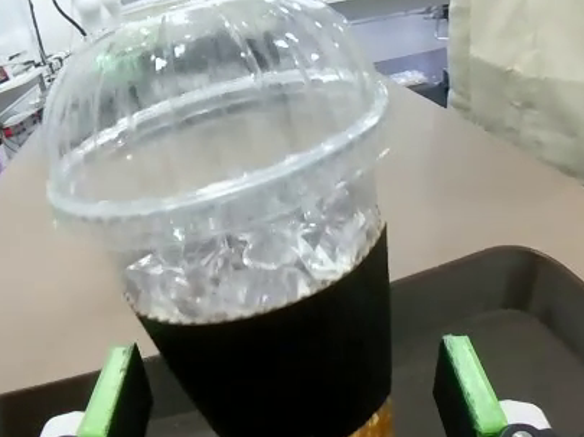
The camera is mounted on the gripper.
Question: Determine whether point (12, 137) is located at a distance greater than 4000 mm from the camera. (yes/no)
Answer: no

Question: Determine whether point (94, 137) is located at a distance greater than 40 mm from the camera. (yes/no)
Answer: yes

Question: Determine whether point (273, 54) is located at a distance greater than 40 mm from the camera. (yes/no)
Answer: yes

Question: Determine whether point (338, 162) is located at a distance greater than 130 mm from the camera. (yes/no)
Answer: no

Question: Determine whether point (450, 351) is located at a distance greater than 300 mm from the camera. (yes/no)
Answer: no

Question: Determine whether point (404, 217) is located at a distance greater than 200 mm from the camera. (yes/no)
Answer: yes

